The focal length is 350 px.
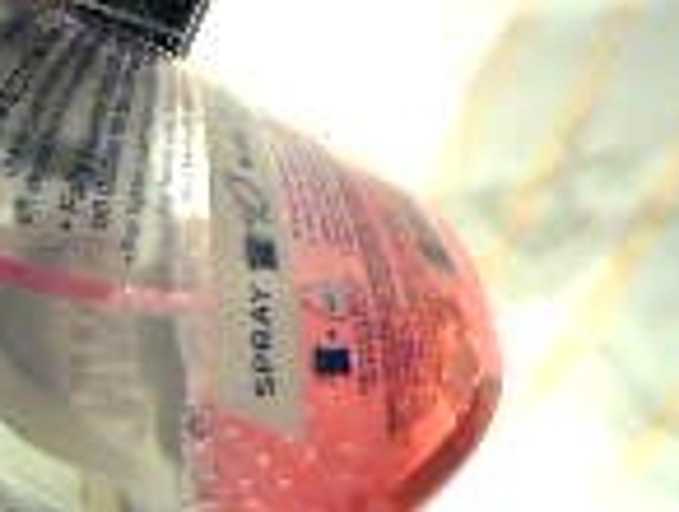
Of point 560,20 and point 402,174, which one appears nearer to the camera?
point 560,20

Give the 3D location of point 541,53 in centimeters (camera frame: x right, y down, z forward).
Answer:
(14.2, -14.5, 20.3)

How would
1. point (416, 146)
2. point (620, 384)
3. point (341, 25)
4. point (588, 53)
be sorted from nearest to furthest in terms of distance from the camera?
point (620, 384) < point (588, 53) < point (416, 146) < point (341, 25)

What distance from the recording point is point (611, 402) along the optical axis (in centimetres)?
14.5

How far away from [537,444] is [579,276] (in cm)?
10.3

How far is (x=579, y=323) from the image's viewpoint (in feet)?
0.56

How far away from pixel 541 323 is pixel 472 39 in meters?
0.23

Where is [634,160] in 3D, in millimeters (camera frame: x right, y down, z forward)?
(165, -55, 152)

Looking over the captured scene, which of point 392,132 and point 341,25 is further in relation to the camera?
point 341,25

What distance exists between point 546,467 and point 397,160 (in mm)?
260

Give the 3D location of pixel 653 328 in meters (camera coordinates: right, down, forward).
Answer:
(0.163, 0.036, 0.137)

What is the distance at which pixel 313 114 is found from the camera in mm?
406

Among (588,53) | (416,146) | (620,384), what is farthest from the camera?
(416,146)

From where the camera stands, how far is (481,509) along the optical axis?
18.6cm

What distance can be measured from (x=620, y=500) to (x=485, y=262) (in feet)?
0.56

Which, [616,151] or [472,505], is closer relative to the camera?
[616,151]

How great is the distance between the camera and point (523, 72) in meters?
0.21

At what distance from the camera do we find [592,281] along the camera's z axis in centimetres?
16.7

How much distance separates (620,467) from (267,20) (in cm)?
74.3

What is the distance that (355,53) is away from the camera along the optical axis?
375 mm

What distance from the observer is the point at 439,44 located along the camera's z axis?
0.28m

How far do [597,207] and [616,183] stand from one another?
0.02 m

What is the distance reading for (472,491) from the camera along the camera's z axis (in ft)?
0.64
